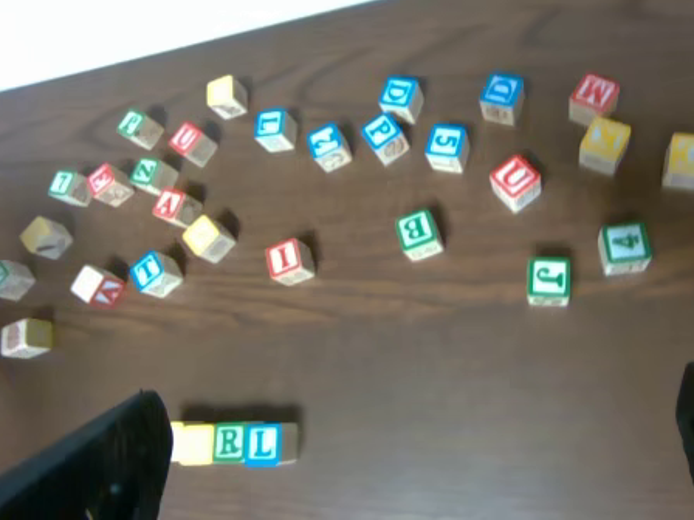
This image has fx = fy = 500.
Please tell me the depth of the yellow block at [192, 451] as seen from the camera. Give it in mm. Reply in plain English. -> Seen from the camera, the yellow block at [192, 451] lies at a depth of 407 millimeters.
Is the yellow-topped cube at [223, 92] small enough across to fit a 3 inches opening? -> yep
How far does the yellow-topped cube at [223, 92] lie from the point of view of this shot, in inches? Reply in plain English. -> Seen from the camera, the yellow-topped cube at [223, 92] lies at a depth of 20.8 inches.
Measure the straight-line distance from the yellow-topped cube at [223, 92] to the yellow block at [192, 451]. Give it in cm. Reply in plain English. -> The actual distance between the yellow-topped cube at [223, 92] and the yellow block at [192, 451] is close to 35.0 centimeters.
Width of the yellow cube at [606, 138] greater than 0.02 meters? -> yep
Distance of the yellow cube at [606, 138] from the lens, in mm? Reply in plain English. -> The depth of the yellow cube at [606, 138] is 396 millimeters.
